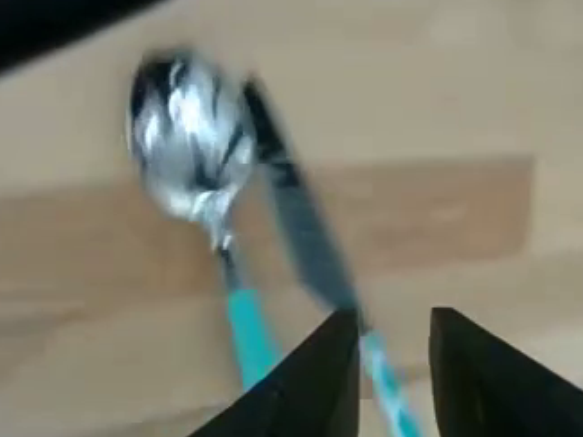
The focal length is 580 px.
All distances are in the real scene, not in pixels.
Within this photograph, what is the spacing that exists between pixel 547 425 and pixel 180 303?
0.21 meters

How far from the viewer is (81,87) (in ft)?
0.72

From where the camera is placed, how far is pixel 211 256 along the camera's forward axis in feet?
0.84

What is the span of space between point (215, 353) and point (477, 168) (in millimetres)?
161

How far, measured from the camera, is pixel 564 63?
29.8cm

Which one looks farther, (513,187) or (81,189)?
(513,187)

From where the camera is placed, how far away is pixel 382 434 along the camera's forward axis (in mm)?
324

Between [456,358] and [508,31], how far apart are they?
0.795 ft

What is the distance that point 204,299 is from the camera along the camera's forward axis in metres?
0.26

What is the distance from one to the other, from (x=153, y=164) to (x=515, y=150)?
0.617 feet

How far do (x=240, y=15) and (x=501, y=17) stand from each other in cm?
13.1

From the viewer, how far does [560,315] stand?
35.1 cm

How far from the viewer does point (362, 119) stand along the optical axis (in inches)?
10.41

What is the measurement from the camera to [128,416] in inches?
10.34

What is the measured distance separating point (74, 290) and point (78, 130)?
63 millimetres

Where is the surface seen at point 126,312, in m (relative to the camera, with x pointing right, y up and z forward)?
(-0.068, -0.039, 0.249)

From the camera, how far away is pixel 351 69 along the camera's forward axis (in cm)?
25.6

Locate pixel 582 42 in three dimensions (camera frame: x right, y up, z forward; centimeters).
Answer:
(15.5, 9.4, 29.8)

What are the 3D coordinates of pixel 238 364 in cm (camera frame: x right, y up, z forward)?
(-2.4, -6.8, 27.4)
